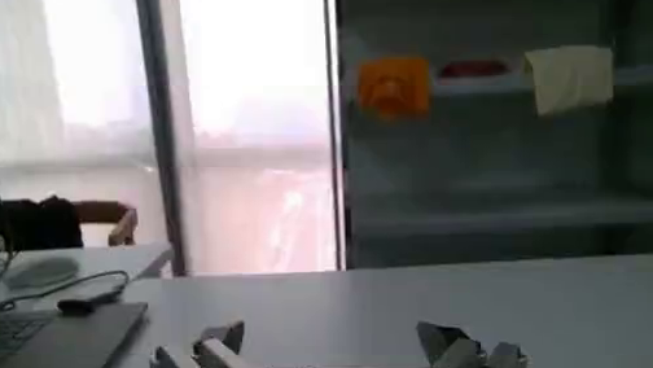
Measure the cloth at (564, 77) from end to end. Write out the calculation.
Actual size ≈ 19.6 cm
Edge pixels: (534, 83), (612, 70)
Apparent size = √((612 - 534)² + (83 - 70)²) = 79 px
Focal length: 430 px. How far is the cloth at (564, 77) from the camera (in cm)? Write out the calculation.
Distance from the camera = focal length × actual size / apparent size = 430 × 19.6 / 79 = 106.7 cm
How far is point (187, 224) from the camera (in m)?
1.823
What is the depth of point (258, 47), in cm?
162.6
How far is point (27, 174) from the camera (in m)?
1.832
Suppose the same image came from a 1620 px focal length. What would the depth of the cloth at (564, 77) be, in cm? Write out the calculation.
Distance from the camera = focal length × actual size / apparent size = 1620 × 19.6 / 79 = 401.9 cm
